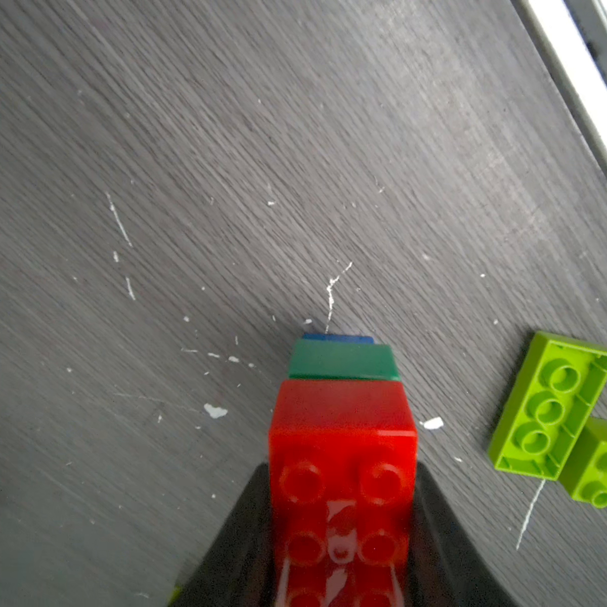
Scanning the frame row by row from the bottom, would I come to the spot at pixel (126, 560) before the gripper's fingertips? Yes.
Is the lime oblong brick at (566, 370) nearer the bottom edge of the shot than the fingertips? No.
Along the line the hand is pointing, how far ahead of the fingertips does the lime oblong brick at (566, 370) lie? 0.059 metres.
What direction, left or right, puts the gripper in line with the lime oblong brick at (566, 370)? Right.
